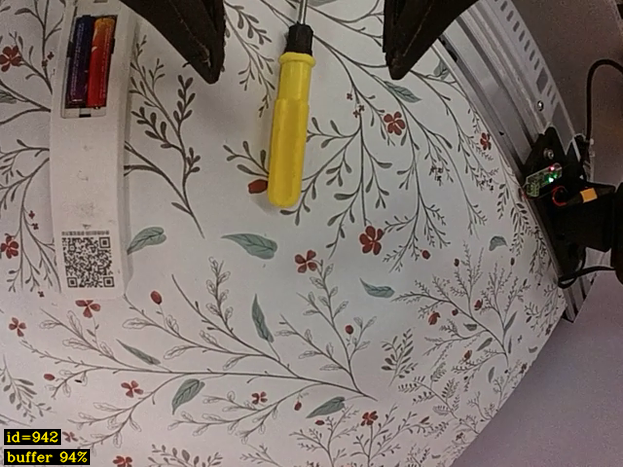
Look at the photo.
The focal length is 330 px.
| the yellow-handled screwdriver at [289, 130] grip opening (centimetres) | 1.7 |
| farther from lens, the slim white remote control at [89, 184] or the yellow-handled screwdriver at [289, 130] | yellow-handled screwdriver |
